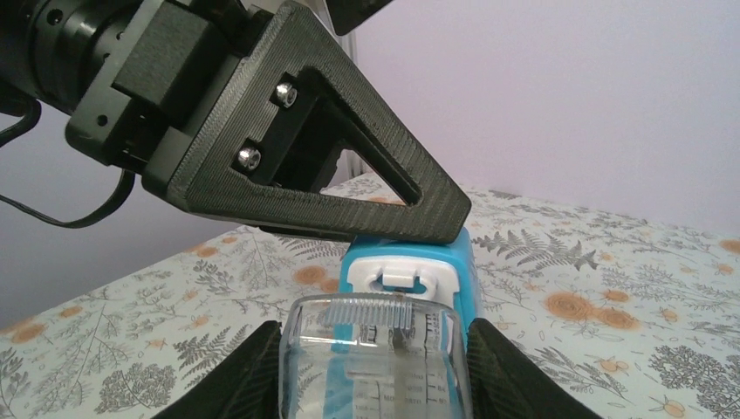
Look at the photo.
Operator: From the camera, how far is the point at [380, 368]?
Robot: 7.4 cm.
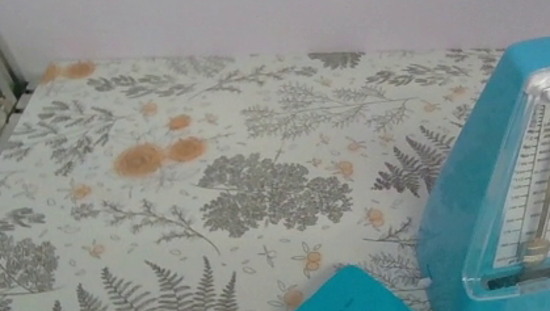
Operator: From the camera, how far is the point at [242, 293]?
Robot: 41.1 cm.
